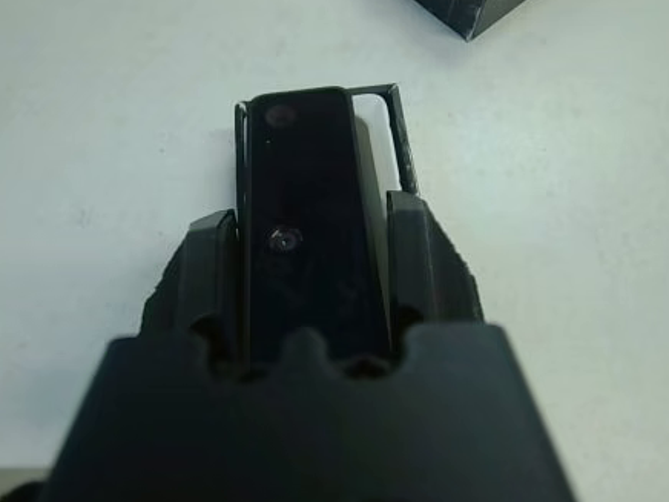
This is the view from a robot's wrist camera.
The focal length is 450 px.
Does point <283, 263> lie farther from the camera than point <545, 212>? nope
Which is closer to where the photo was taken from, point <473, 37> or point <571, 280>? point <571, 280>
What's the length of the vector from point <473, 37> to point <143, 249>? approximately 13.5 cm
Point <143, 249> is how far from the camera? approximately 14.0 cm
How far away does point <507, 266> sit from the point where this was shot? approximately 13.8 cm
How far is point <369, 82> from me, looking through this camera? approximately 15.8 cm
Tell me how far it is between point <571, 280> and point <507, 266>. approximately 1.9 cm
